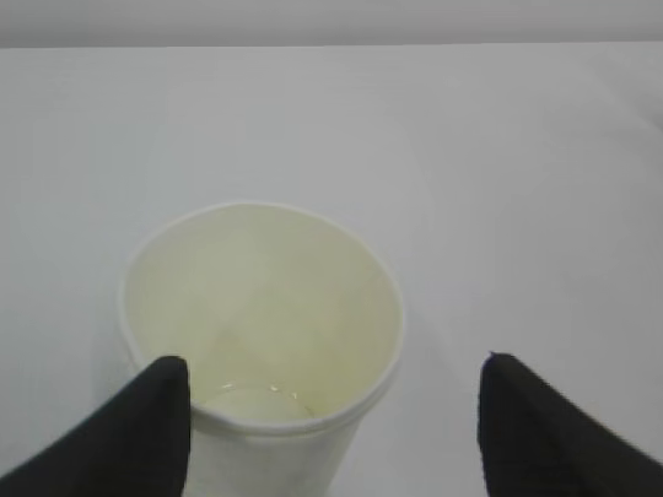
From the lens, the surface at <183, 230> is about 16.2 centimetres away.
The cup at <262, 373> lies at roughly 21.4 centimetres from the camera.
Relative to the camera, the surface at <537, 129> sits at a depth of 40.9 centimetres.
